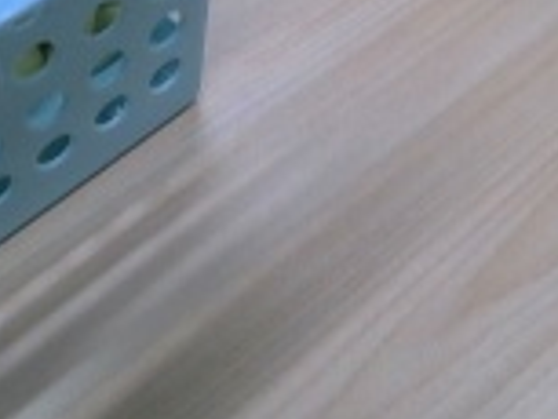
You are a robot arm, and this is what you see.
Of point (253, 60) and point (238, 351), the camera is closer to point (238, 351).
Of point (472, 89) and point (169, 264), the one nearer the lens is point (169, 264).
The additional distance from the camera to point (494, 45), beyond point (519, 347), is 40 millimetres.
The picture puts point (217, 34) at a depth of 211 millimetres.
